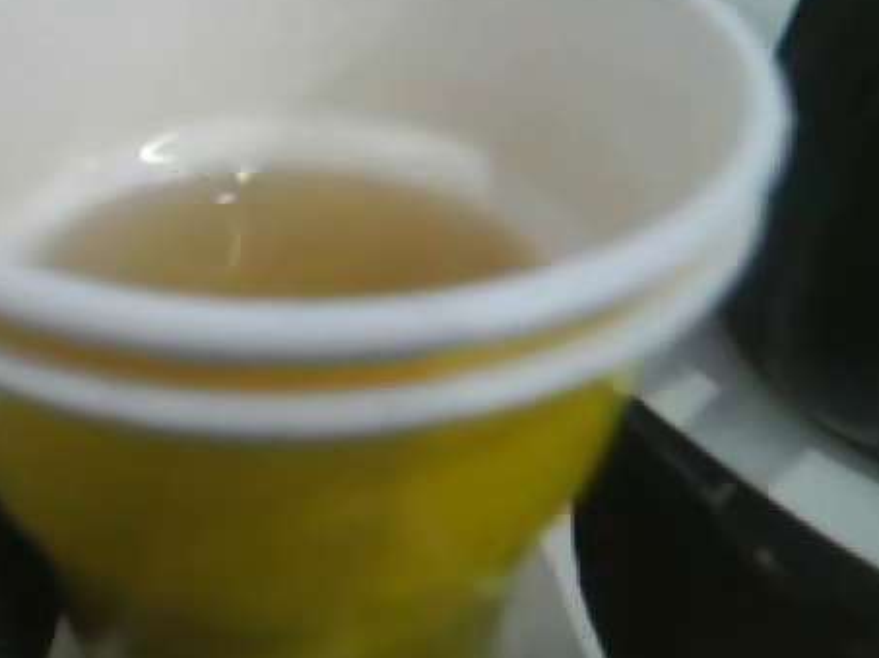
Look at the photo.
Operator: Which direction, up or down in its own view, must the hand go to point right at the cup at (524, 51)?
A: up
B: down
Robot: A
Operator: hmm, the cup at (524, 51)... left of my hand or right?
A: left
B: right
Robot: B
